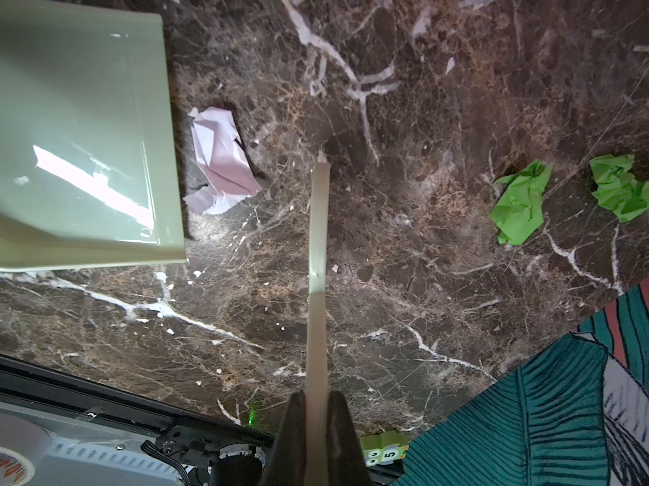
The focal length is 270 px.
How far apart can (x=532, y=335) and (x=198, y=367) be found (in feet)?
1.288

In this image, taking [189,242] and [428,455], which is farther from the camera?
[428,455]

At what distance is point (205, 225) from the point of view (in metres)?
0.200

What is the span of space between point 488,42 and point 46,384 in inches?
17.34

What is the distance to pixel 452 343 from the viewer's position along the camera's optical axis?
0.325 metres

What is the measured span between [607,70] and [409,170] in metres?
0.149

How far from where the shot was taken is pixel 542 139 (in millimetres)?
223

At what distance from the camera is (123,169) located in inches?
6.78

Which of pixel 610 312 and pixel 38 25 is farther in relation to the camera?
pixel 610 312

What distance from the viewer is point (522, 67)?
0.194 m

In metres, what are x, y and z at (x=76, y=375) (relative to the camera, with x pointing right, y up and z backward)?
(-0.232, -0.116, -0.241)

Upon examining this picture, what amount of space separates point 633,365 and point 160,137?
566 millimetres

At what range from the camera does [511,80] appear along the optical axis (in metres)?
0.197

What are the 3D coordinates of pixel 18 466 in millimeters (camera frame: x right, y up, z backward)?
(-322, -219, -264)

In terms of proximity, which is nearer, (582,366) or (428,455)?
(582,366)

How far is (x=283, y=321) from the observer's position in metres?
0.259

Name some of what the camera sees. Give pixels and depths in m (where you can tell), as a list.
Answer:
- crumpled pink-white scrap (222, 160): 0.182 m
- thin brush (316, 252)

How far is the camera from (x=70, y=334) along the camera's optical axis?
0.220 m
